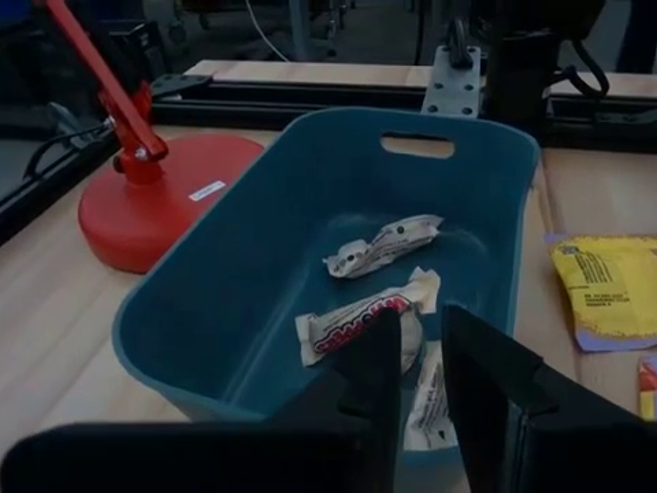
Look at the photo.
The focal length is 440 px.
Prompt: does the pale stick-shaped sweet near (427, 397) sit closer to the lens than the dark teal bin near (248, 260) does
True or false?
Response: True

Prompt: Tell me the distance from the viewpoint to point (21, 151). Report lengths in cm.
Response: 235.2

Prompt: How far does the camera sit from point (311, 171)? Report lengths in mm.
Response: 280

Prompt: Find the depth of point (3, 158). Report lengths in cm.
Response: 231.6

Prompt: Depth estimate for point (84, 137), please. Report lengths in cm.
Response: 41.1

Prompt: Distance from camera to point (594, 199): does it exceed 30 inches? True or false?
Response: False

